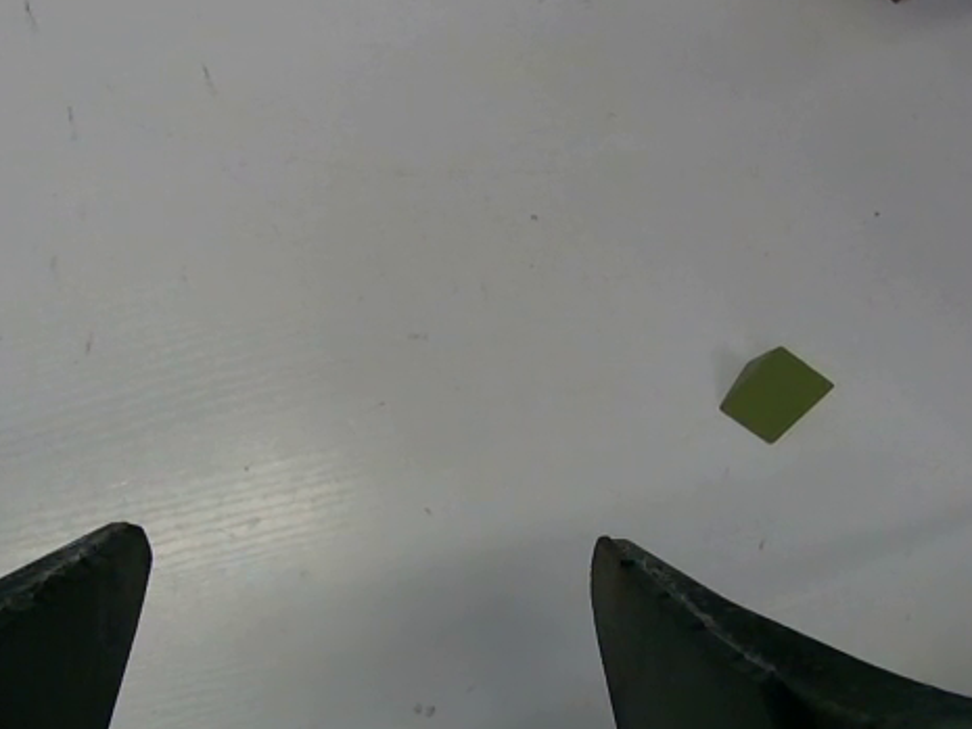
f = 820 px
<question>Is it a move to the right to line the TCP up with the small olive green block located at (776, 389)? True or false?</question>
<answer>True</answer>
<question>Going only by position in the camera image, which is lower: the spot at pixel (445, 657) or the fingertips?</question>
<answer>The spot at pixel (445, 657)</answer>
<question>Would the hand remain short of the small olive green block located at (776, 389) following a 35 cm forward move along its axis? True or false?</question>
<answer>False</answer>
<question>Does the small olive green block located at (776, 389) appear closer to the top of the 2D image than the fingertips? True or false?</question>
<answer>True</answer>
